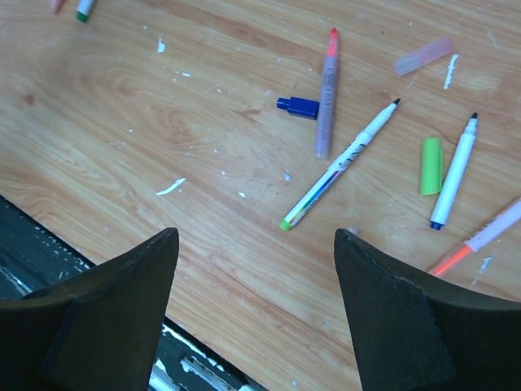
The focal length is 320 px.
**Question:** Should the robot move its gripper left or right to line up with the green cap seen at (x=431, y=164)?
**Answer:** right

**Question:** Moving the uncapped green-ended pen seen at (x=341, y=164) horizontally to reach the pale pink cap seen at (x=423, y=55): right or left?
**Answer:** right

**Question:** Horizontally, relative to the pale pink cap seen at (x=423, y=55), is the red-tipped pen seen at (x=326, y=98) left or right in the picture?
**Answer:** left

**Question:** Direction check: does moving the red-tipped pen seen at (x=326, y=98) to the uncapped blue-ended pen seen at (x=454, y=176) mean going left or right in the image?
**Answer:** right

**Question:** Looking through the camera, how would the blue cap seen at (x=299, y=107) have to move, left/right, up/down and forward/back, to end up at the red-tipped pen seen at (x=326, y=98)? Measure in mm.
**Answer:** 21 right / 6 up / 5 back

